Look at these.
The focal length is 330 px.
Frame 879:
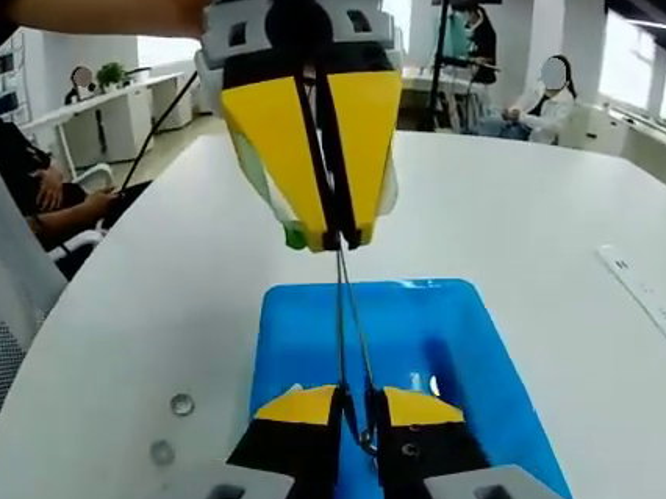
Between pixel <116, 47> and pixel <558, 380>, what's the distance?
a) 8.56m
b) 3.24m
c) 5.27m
c
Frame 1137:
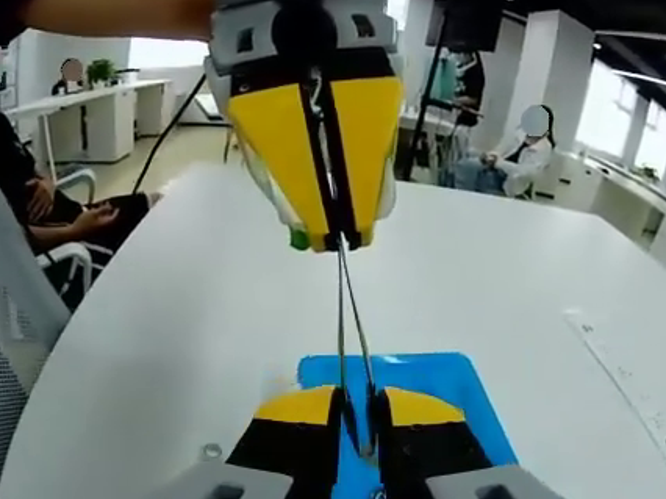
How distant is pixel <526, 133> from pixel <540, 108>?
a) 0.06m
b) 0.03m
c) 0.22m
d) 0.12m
c
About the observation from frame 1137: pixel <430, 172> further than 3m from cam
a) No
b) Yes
a
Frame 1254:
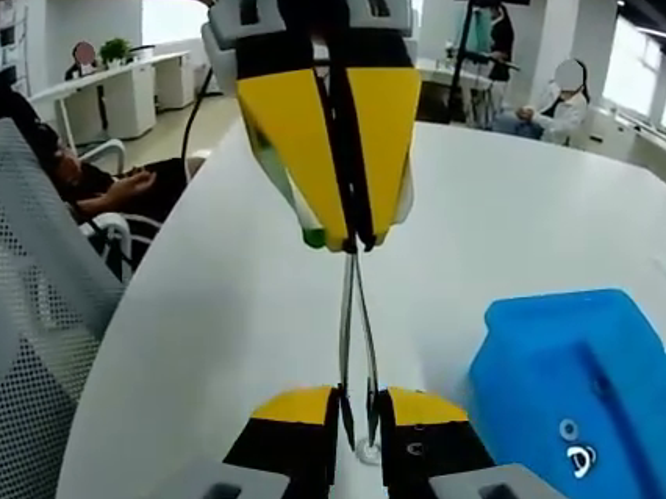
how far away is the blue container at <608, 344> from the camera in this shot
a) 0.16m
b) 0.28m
a
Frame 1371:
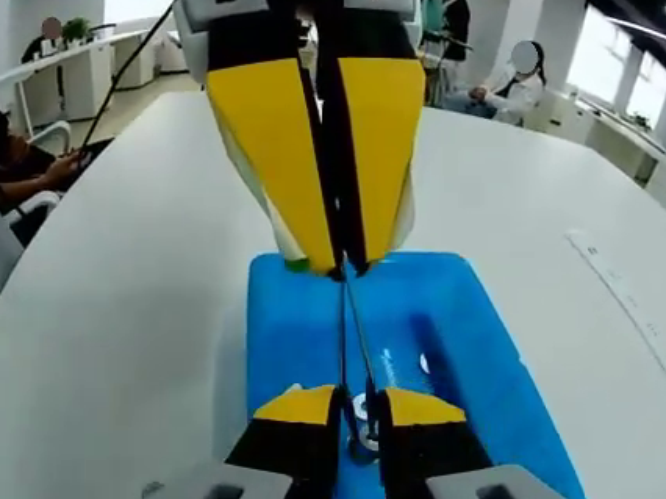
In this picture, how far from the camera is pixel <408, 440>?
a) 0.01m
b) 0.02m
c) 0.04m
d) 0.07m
d
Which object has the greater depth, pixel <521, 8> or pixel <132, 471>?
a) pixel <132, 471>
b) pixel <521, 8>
b
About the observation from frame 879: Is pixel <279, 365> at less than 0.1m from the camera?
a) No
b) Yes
a
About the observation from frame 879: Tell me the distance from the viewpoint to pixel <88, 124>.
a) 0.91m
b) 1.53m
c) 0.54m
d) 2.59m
d
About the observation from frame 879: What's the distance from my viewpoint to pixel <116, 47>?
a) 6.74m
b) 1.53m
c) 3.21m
c
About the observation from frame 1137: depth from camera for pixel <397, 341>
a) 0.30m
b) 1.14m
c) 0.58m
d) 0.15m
a
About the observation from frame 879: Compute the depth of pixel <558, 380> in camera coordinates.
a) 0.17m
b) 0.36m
a
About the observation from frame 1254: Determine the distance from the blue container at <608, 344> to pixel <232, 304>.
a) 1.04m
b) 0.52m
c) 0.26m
c
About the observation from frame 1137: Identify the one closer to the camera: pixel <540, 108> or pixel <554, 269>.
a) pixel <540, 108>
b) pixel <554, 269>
b
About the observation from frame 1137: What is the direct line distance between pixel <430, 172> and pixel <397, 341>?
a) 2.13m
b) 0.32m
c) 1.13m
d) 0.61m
a
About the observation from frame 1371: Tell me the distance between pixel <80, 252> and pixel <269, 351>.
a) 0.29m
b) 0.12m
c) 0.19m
c
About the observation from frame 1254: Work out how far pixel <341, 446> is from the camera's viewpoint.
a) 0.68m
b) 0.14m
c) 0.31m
b
